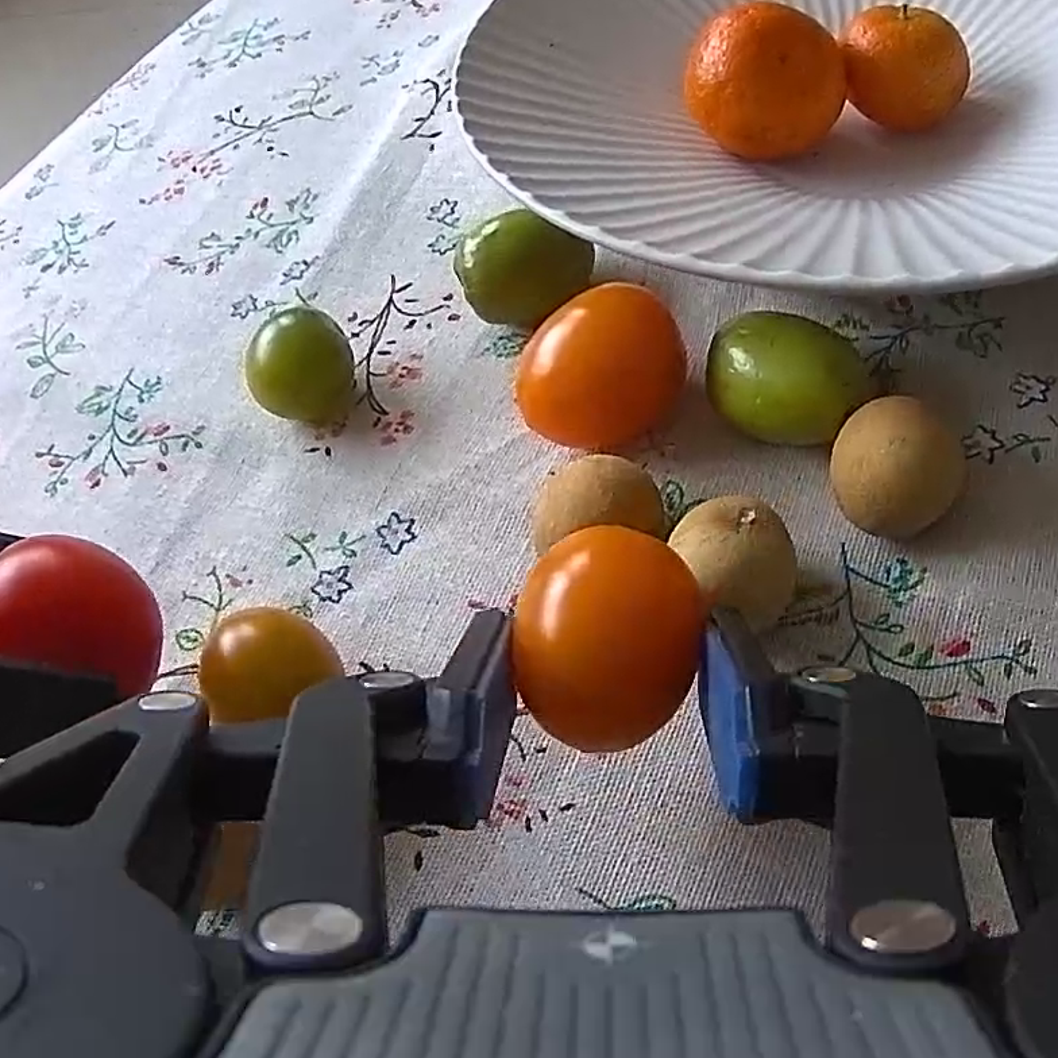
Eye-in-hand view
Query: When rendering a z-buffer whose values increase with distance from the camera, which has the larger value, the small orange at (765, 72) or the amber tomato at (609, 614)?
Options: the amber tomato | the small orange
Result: the small orange
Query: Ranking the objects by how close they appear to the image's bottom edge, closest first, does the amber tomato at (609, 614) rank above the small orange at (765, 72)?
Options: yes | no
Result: yes
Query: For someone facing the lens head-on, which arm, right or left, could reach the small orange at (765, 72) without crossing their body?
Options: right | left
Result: left
